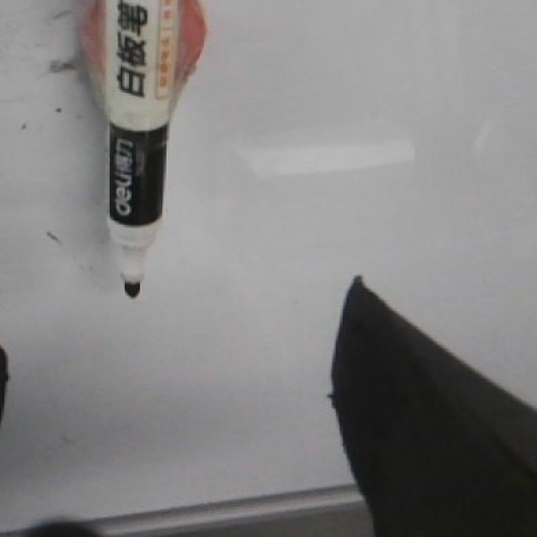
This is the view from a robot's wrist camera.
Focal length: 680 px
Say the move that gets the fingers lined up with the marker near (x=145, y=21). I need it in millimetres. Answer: 4 millimeters to the left, 55 millimeters up
